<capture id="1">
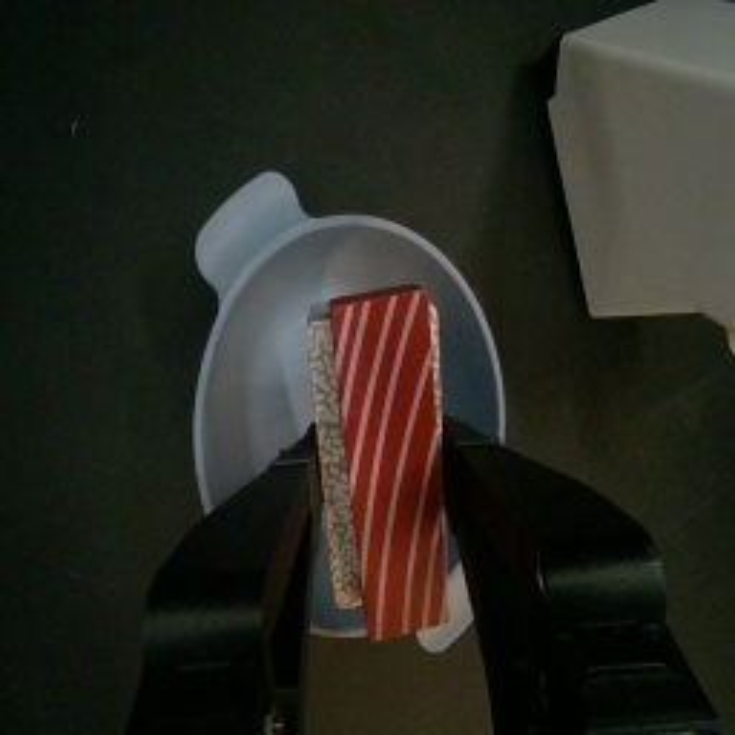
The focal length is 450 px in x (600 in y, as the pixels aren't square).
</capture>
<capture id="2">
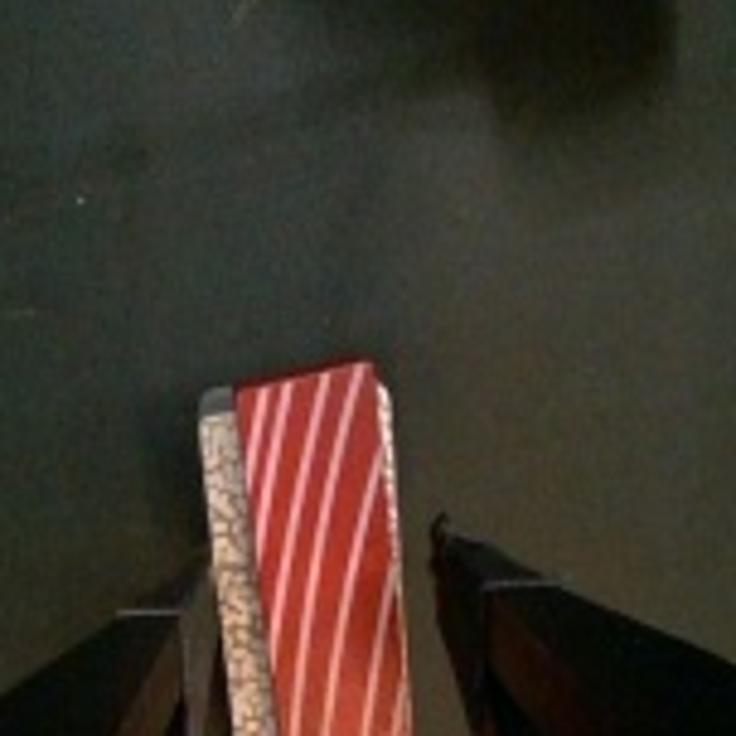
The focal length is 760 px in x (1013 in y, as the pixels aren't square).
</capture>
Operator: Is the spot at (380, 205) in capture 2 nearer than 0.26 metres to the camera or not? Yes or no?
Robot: yes
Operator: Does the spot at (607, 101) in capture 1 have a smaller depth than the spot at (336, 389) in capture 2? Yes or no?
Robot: no
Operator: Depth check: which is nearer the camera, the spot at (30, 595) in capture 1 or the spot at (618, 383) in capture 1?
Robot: the spot at (30, 595) in capture 1
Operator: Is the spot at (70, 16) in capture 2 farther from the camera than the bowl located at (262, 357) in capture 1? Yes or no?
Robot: no
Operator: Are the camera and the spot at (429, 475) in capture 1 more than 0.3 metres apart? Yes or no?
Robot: no
